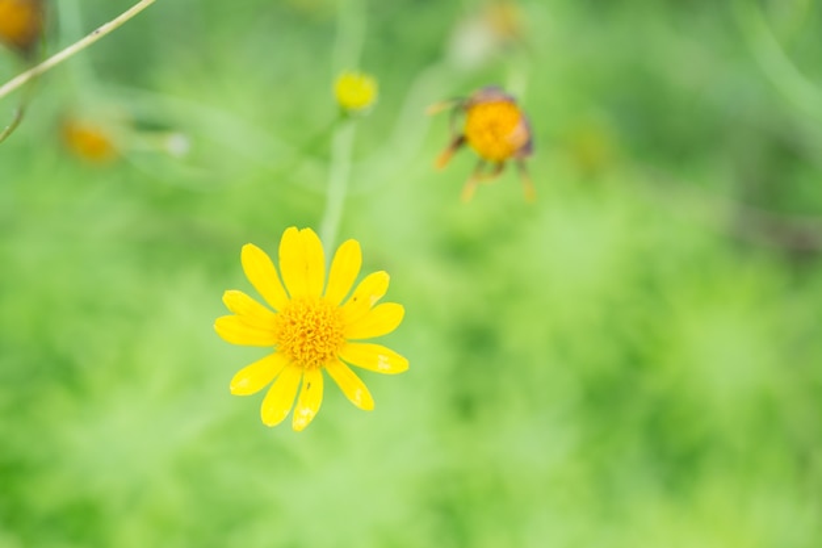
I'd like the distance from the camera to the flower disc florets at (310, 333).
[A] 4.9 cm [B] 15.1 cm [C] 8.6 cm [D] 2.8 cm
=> B
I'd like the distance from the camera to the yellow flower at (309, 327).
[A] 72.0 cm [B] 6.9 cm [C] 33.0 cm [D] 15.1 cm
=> D
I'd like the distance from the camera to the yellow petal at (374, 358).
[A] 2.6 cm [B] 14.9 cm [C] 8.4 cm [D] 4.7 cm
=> B
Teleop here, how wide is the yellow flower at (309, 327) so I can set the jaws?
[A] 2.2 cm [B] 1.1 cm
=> A
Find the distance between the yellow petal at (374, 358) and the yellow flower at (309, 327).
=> 0.8 cm
